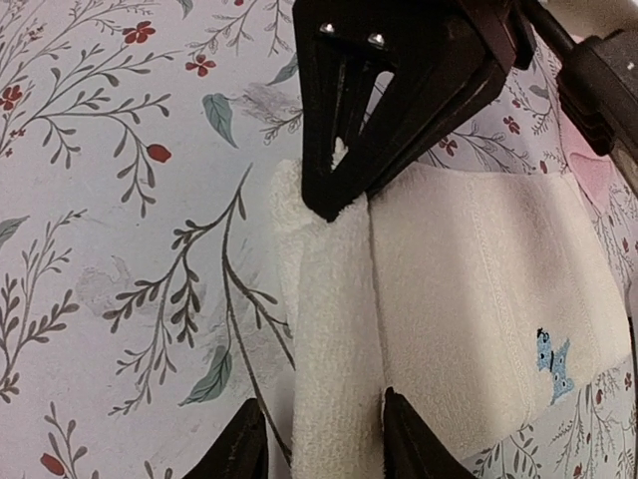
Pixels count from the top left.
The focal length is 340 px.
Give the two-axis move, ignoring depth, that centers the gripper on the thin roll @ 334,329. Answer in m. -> 0.003 to the right / 0.020 up
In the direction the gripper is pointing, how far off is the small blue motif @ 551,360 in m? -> 0.039
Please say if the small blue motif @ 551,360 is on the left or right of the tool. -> right
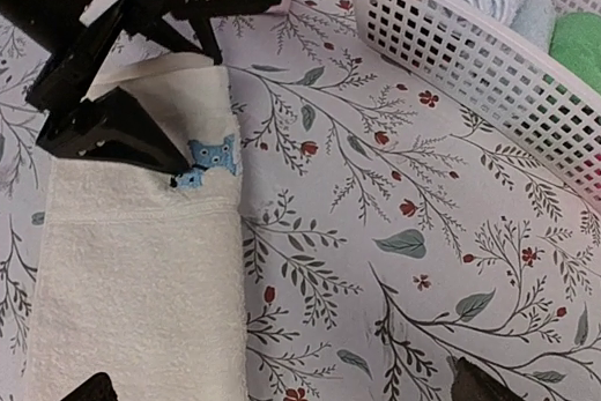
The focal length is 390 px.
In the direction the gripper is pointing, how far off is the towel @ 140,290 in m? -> 0.102
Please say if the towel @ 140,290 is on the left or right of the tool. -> left
